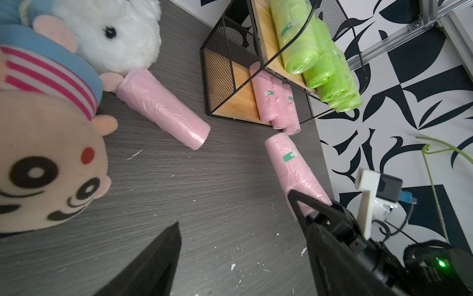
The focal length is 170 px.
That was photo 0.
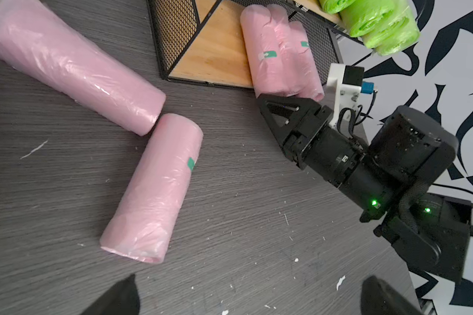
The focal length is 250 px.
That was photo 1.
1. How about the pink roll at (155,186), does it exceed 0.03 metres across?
yes
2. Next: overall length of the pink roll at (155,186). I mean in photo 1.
0.134 metres
